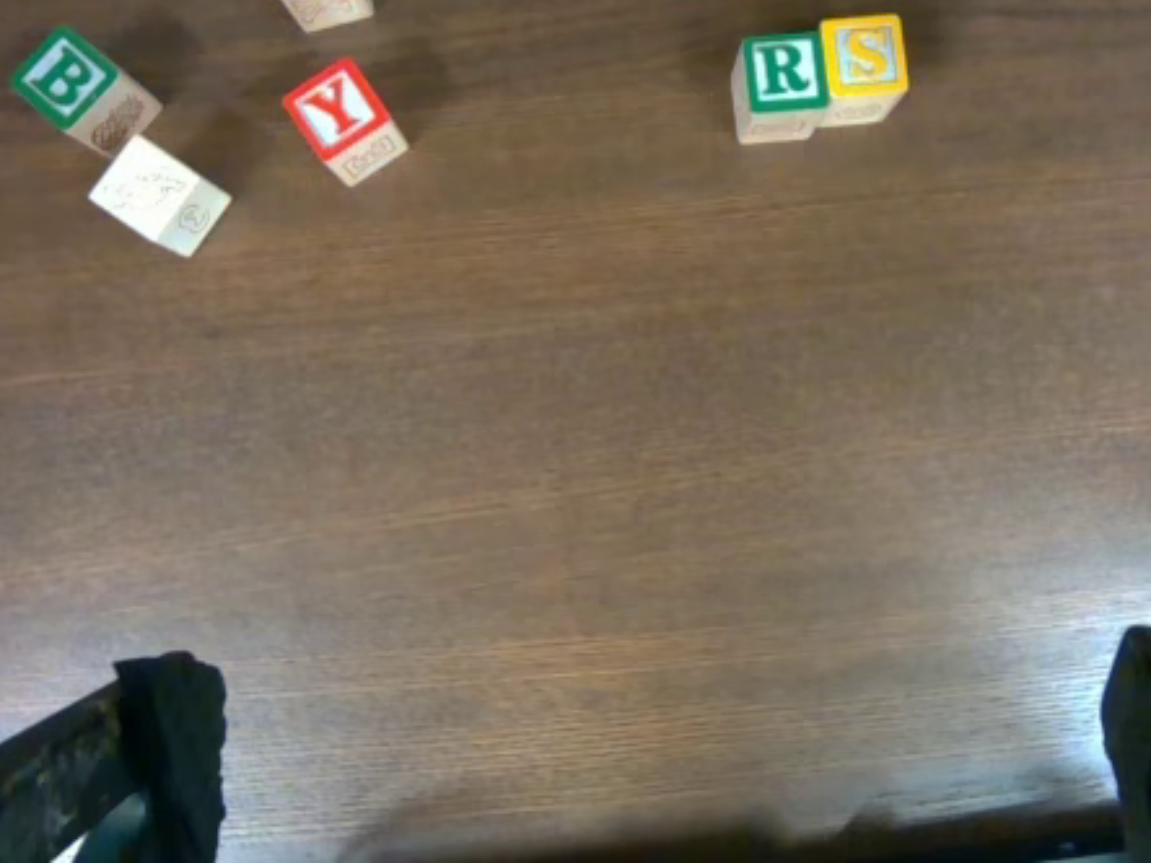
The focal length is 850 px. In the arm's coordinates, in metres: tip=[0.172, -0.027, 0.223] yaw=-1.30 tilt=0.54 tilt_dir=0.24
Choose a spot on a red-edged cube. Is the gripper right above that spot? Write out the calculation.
Red-edged cube: at (335, 107)
Spot straight below the gripper: (627, 532)
Error right in the picture ≈ -0.109 m
Error up in the picture ≈ 0.156 m
Picture right, in the arm's axes = (cos(yaw), sin(yaw)) = (cos(-1.30), sin(-1.30)) = (0.267, -0.964)
Picture up, in the arm's axes = (-sin(yaw), cos(yaw)) = (0.964, 0.267)
Move = error right * picture right + error up * picture up = -0.109 * (0.267, -0.964) + 0.156 * (0.964, 0.267) = (0.121, 0.147) m
New position = tip + move = (0.172, -0.027) + (0.121, 0.147) = (0.293, 0.120) m
Length of the move = sqrt(0.121^2 + 0.147^2) = 0.190 m
Lined up (within 0.02 m)? 0.190 >= 0.02, so no
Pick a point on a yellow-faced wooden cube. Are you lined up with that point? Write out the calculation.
Yellow-faced wooden cube: at (864, 58)
Spot straight below the gripper: (627, 532)
Error right in the picture ≈ 0.086 m
Error up in the picture ≈ 0.179 m
Picture right, in the arm's axes = (cos(yaw), sin(yaw)) = (cos(-1.30), sin(-1.30)) = (0.267, -0.964)
Picture up, in the arm's axes = (-sin(yaw), cos(yaw)) = (0.964, 0.267)
Move = error right * picture right + error up * picture up = 0.086 * (0.267, -0.964) + 0.179 * (0.964, 0.267) = (0.196, -0.035) m
New position = tip + move = (0.172, -0.027) + (0.196, -0.035) = (0.368, -0.062) m
Length of the move = sqrt(0.196^2 + (-0.035)^2) = 0.199 m
Lined up (within 0.02 m)? 0.199 >= 0.02, so no
